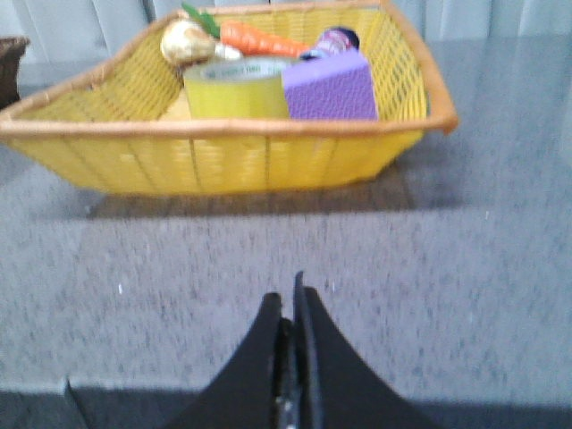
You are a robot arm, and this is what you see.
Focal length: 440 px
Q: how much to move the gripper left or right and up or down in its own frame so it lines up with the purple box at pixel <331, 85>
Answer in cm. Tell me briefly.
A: Go 2.7 centimetres to the right and 4.2 centimetres up.
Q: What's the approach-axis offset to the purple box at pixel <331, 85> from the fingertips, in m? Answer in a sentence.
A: In the pointing direction, the distance still to close between the jaws and the purple box at pixel <331, 85> is 0.205 metres.
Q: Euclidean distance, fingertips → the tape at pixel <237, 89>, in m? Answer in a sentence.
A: The straight-line distance between the gripper tips and the tape at pixel <237, 89> is 0.263 metres.
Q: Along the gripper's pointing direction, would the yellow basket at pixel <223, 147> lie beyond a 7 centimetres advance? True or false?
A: True.
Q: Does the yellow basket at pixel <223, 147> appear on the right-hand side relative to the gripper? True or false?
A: False.
